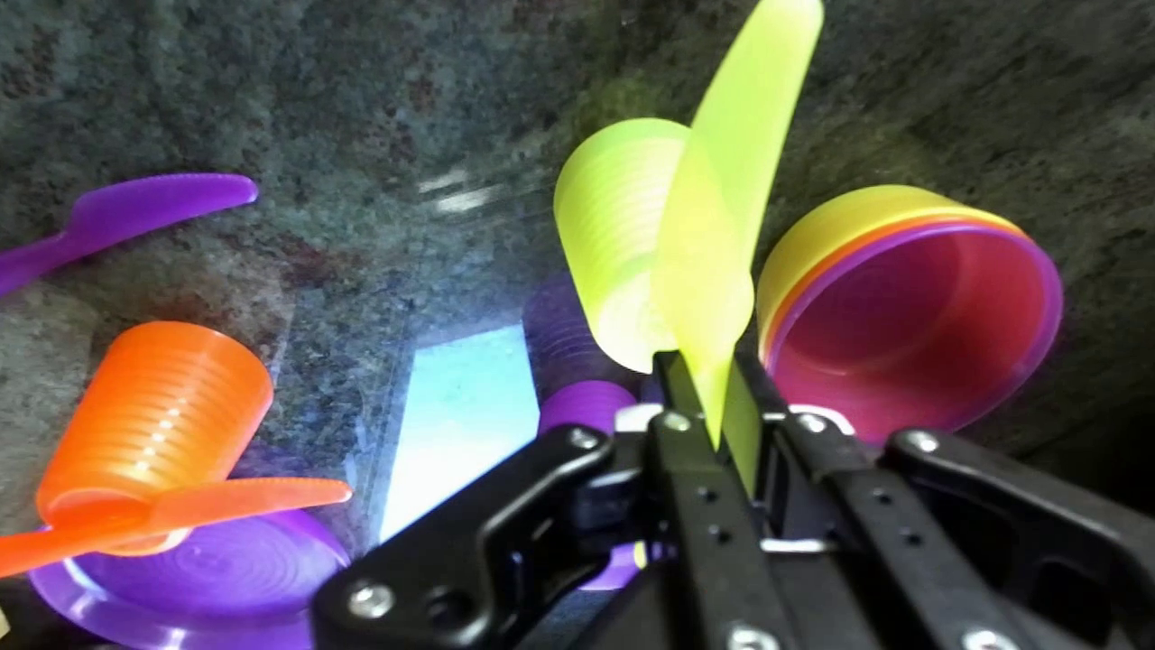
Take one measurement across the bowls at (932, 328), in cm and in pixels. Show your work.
Physical span ≈ 12.2 cm
Edges: (776, 246), (1028, 379)
Apparent span = √((1028 - 776)² + (379 - 246)²) = 285 px
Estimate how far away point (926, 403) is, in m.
0.316
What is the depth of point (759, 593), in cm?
7.6
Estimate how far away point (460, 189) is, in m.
0.280
